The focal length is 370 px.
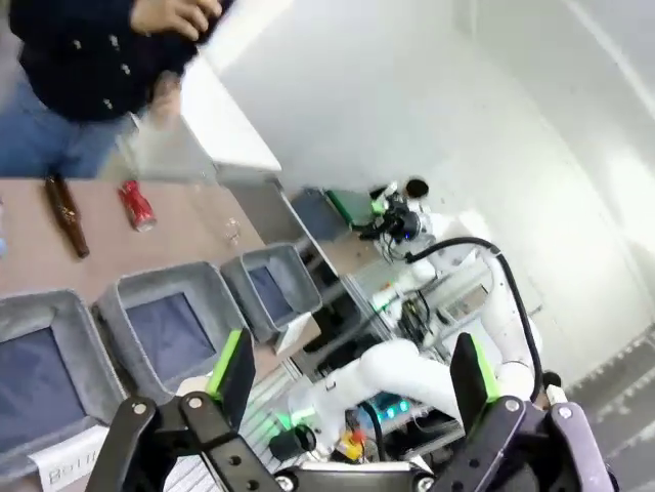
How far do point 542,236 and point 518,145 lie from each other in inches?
34.51

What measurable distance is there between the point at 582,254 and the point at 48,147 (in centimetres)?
379.9

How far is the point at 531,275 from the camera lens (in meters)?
3.115

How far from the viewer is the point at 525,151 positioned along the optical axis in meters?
3.029

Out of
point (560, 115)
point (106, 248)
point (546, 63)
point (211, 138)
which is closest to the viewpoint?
point (106, 248)

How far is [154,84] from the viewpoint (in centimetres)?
80.6

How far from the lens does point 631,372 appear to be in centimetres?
261.4

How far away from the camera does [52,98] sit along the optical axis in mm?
615

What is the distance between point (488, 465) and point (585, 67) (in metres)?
2.647

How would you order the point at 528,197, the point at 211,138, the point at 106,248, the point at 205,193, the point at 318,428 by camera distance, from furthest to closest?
the point at 528,197 → the point at 211,138 → the point at 205,193 → the point at 318,428 → the point at 106,248

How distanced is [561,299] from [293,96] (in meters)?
3.080

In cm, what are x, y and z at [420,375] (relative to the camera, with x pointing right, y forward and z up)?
(23.6, 89.2, -31.6)

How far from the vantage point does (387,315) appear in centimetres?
204.4

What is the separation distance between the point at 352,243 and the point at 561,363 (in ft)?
8.190

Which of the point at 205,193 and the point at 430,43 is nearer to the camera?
the point at 205,193

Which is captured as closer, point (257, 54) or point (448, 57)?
point (257, 54)

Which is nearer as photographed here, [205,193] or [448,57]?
[205,193]

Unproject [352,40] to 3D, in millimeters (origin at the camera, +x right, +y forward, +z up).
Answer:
(197, 2619, 1670)

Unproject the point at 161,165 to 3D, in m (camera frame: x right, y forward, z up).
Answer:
(-1.022, 2.084, 0.526)

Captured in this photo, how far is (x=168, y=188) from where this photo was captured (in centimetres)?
98.9

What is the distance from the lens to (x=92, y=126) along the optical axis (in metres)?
0.779

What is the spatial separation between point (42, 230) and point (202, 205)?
0.542 m

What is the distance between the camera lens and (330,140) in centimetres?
366.1
